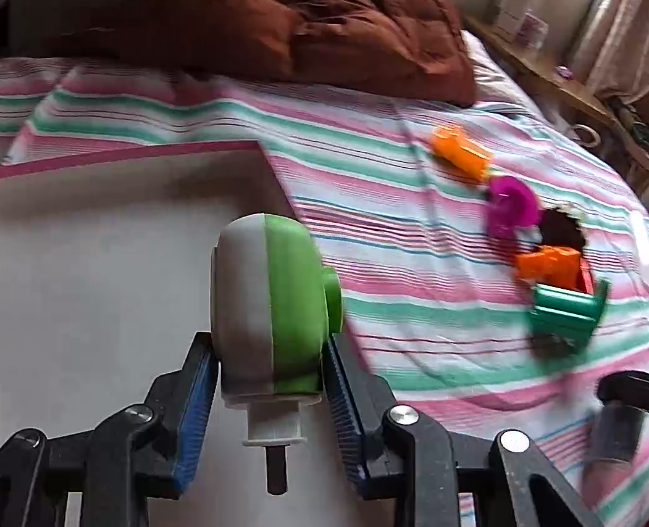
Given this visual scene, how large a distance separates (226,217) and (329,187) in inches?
3.45

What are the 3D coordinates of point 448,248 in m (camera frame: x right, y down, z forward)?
(0.097, -0.011, 0.286)

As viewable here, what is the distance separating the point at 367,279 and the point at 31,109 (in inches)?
12.41

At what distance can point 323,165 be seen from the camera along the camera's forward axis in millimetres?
297

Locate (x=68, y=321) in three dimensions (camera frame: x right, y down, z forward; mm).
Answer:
(-127, 32, 158)

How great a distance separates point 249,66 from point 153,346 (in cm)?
28.4

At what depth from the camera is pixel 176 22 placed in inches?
10.99

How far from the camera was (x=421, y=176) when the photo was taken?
1.092ft

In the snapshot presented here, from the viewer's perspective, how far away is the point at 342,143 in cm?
32.6

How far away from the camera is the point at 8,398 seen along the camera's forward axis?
12.4 cm

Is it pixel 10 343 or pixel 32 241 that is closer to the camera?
pixel 10 343

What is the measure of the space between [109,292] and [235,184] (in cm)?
10.9

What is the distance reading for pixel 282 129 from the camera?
30.9 cm

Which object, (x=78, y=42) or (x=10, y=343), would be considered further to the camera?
(x=78, y=42)

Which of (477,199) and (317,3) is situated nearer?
(477,199)

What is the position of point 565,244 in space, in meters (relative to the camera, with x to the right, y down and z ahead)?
(0.228, -0.014, 0.306)

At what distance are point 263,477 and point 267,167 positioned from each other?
0.573ft

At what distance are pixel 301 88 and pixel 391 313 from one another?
0.258m

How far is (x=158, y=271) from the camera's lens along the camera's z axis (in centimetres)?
19.2

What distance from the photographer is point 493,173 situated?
389 millimetres

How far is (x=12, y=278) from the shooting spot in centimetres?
15.7

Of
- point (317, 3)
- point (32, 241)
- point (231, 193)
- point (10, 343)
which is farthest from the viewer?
point (317, 3)

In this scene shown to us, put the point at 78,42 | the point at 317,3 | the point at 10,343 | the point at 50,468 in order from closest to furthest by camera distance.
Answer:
1. the point at 50,468
2. the point at 10,343
3. the point at 78,42
4. the point at 317,3
